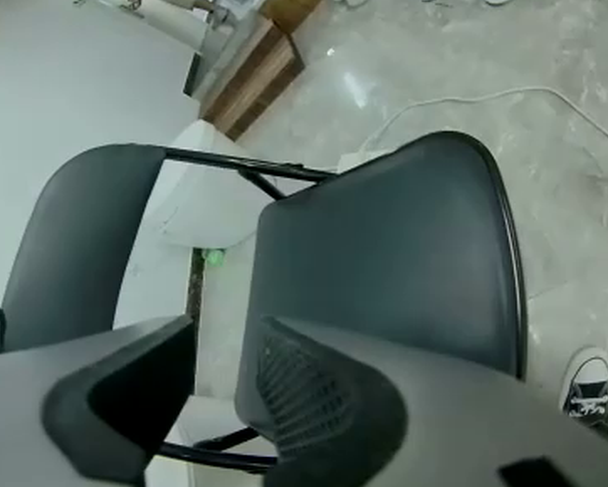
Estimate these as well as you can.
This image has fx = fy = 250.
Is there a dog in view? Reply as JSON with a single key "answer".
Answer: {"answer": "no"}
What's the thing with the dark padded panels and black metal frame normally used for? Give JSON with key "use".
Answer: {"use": "sitting on"}
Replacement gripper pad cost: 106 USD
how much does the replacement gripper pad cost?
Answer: The replacement gripper pad costs 106 USD.
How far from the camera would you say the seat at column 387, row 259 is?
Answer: I'd say 0.320 m.
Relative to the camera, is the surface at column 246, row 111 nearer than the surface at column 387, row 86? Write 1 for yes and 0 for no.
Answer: 0
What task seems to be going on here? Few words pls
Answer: Possibly moving or folding a chair
